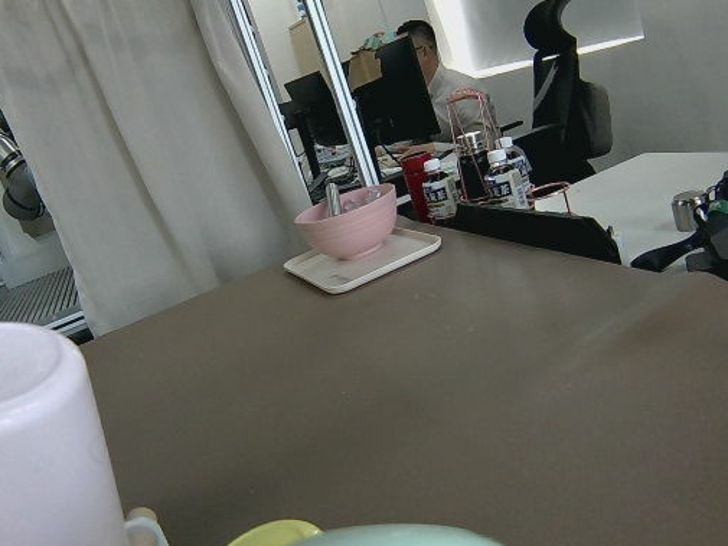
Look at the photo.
<question>Could you estimate how far the spot at (x=201, y=150) is from the camera (cm)? Round it. Answer in JSON.</question>
<answer>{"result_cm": 188}</answer>
<question>distance the spot at (x=88, y=411) and the spot at (x=578, y=523)
Measure in cm. Round it. Answer in JSON.</question>
<answer>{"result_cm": 34}</answer>
<question>Quick one: depth of the spot at (x=636, y=408) (cm)? Round it. Answer in JSON.</question>
<answer>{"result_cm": 54}</answer>
<question>When you look at this picture and think about how far things are from the camera, which would you say is nearer, the spot at (x=469, y=291) or the spot at (x=578, y=523)? Answer in JSON.</question>
<answer>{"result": "spot at (x=578, y=523)"}</answer>
<question>Which one is farther, camera-wise: the spot at (x=300, y=193) or the spot at (x=88, y=411)? Answer in JSON.</question>
<answer>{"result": "spot at (x=300, y=193)"}</answer>
